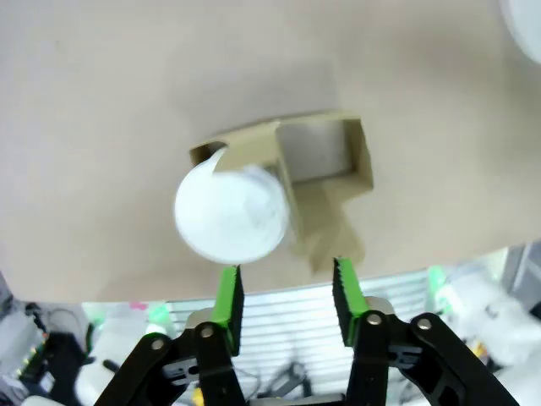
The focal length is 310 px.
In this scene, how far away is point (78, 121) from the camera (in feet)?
1.200

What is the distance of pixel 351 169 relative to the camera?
0.397 metres

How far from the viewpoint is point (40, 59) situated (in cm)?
32.7

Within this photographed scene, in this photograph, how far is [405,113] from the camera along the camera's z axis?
1.209 feet

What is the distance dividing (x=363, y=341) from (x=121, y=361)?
0.583m

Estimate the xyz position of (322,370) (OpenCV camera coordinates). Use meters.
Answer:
(0.138, 0.429, 0.726)

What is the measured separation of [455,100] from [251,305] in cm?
55.1

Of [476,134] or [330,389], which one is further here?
[330,389]

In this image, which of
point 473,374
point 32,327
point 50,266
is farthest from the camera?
point 32,327

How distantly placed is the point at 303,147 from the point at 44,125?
0.389 m

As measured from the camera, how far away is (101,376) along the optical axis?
0.453m

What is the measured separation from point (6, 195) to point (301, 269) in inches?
20.97

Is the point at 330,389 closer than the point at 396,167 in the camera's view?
No

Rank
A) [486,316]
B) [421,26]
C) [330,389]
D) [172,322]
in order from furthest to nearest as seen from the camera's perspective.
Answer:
1. [330,389]
2. [172,322]
3. [486,316]
4. [421,26]

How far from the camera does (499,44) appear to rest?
323 mm

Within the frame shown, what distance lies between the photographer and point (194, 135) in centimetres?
37.9

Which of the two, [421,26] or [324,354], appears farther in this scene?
[324,354]

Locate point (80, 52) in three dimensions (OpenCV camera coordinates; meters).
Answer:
(-0.264, -0.215, 0.331)

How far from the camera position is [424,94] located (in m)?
0.358

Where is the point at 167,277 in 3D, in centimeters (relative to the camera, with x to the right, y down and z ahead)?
(-16.1, 10.9, 45.4)

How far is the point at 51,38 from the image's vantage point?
31.8cm

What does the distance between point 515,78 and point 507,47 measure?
0.165 feet

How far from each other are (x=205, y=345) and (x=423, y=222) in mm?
421
